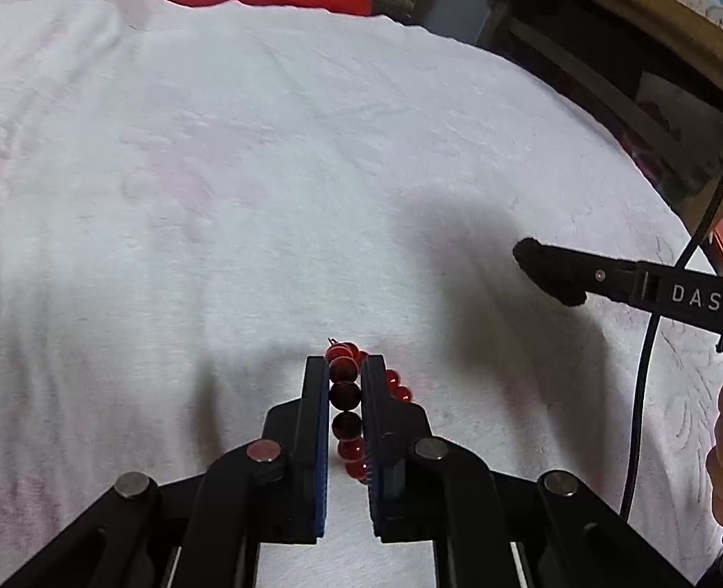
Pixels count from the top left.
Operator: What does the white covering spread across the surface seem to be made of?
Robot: Fabric
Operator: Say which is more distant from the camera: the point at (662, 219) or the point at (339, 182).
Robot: The point at (662, 219)
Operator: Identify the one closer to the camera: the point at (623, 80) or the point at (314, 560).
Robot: The point at (314, 560)
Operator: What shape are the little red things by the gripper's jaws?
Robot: They are small and round, like beads or berries.
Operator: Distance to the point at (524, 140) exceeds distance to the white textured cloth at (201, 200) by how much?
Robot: Approximately 18.1 cm
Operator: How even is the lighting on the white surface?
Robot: It is uneven, with soft grey shadows falling across parts of it.
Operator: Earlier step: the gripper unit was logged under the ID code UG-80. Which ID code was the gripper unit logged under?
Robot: UG-80
